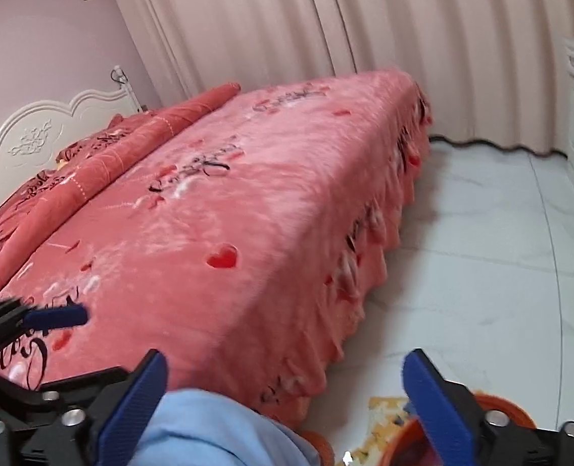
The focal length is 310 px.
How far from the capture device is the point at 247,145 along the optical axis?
0.822 m

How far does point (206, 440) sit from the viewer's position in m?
0.226

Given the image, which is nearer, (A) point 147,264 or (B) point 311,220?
(A) point 147,264

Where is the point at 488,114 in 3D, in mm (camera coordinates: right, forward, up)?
(1086, 1356, 677)

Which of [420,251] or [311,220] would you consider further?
[420,251]

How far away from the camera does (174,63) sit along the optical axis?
2079 millimetres

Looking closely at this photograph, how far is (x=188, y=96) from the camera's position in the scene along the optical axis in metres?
2.256

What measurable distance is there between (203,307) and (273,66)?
6.026 feet

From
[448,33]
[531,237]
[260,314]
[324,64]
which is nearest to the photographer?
[260,314]

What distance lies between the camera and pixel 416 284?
92.0cm

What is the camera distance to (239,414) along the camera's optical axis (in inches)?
11.28

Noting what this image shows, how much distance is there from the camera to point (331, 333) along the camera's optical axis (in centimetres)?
62.7

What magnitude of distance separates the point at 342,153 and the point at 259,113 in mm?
580

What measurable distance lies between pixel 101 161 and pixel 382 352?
1.252m

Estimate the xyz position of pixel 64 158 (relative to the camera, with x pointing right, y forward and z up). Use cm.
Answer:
(-158.6, 179.1, 58.7)

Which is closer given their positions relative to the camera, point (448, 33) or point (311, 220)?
point (311, 220)

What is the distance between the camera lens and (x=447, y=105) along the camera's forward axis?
4.793ft

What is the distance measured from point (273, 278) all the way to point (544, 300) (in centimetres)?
85.4

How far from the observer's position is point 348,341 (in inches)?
32.64

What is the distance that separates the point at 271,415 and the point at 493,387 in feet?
1.799

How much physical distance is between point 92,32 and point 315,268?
2726mm

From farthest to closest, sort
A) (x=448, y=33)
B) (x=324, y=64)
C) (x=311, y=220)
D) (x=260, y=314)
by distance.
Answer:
(x=324, y=64) > (x=448, y=33) > (x=311, y=220) > (x=260, y=314)

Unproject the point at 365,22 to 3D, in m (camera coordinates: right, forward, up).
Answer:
(0.414, 1.350, 1.136)
